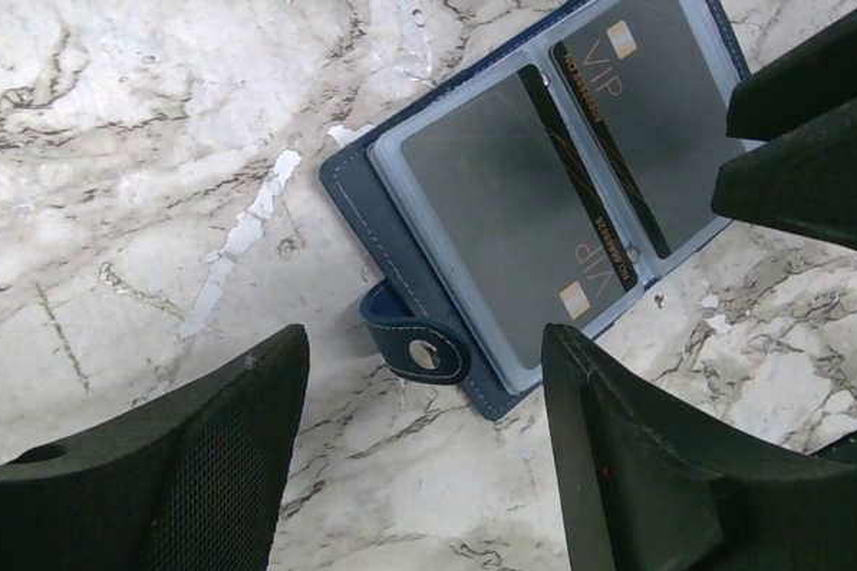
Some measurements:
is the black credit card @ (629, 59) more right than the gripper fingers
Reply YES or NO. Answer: YES
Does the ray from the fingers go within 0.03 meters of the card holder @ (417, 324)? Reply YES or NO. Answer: YES
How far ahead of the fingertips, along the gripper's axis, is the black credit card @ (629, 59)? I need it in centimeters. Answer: Along where the gripper points, the separation between its tips and the black credit card @ (629, 59) is 10.6 centimeters.
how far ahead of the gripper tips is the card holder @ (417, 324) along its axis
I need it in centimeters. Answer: To be level with the card holder @ (417, 324), the gripper must still advance 1.2 centimeters.
